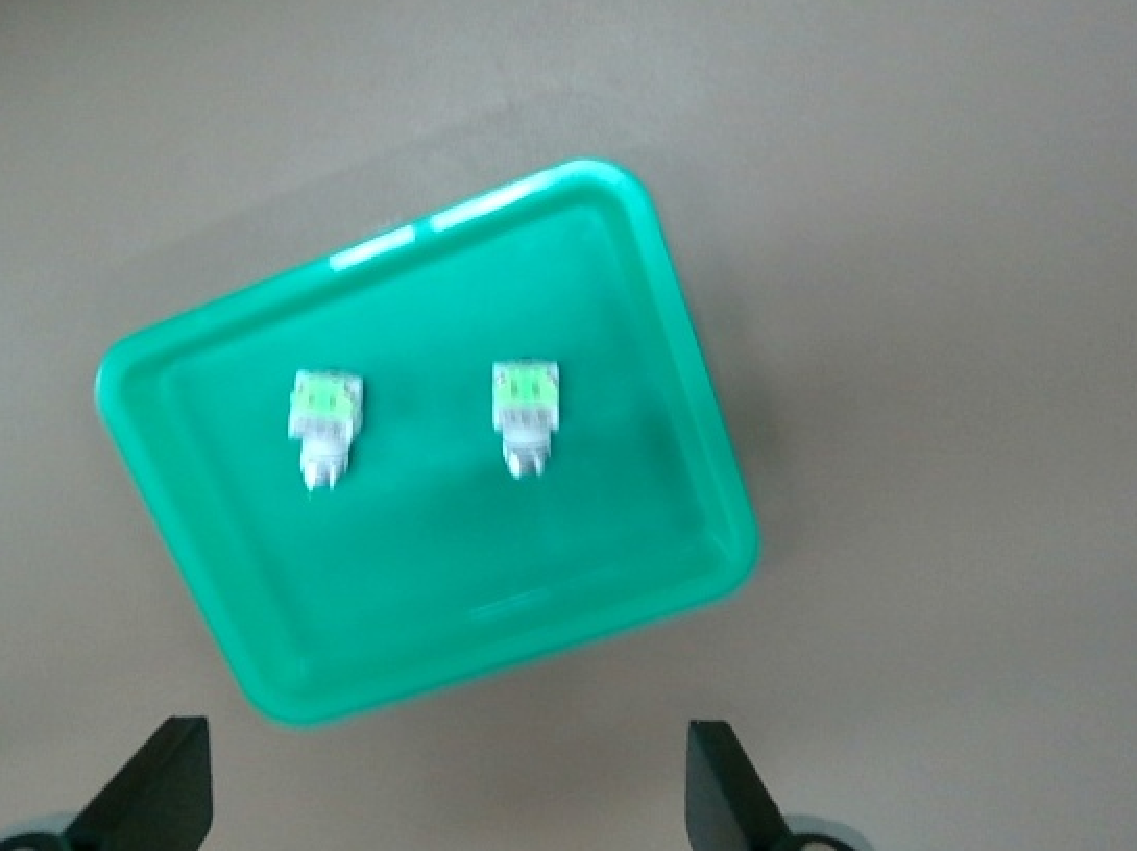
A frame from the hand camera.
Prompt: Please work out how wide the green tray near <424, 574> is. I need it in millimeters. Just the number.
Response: 331

